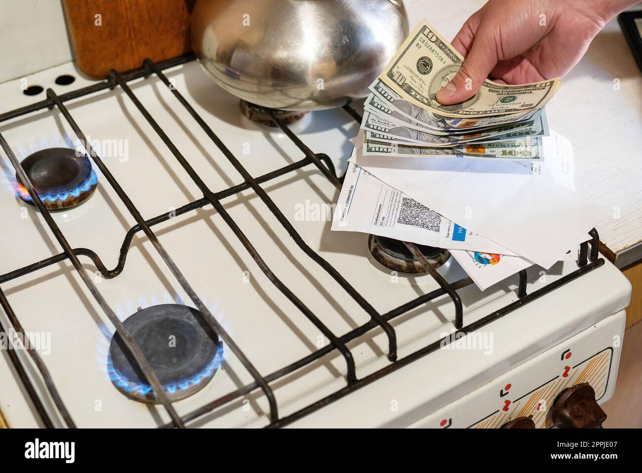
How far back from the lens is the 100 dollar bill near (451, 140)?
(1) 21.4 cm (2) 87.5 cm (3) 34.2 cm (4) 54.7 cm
2
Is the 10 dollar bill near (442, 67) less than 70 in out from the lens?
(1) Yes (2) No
1
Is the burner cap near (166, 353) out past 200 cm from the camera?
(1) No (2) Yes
1
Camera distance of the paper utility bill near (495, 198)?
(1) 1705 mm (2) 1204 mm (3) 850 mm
3
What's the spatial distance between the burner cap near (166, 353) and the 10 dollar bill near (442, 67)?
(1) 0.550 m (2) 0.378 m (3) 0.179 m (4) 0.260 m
2
